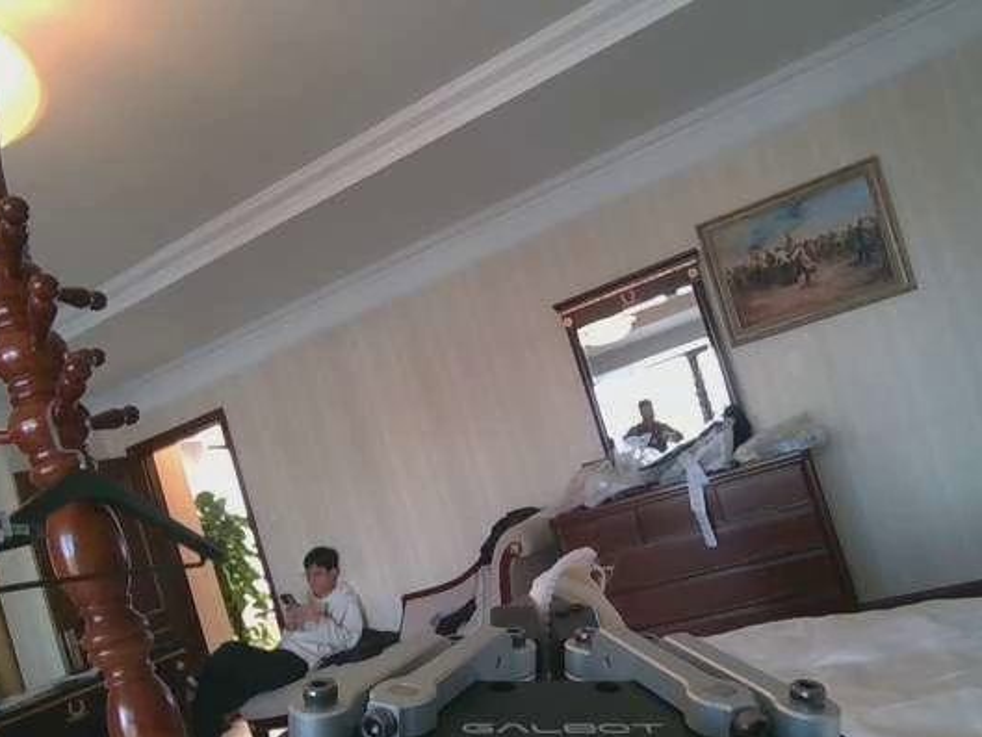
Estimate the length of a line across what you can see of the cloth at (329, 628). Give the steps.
True size: about 45.9 cm
Edge pixels: (300, 656), (358, 602)
Size in pixels = sqrt((358 - 300)^2 + (656 - 602)^2) = 79 px
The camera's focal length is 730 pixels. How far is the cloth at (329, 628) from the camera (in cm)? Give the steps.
Distance = focal length * true size / size in pixels = 730 * 45.9 / 79 = 424.1 cm
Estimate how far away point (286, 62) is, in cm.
236.6
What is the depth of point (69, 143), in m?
2.446
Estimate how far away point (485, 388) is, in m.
4.007
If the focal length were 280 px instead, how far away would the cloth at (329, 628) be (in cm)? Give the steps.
Distance = focal length * true size / size in pixels = 280 * 45.9 / 79 = 162.7 cm
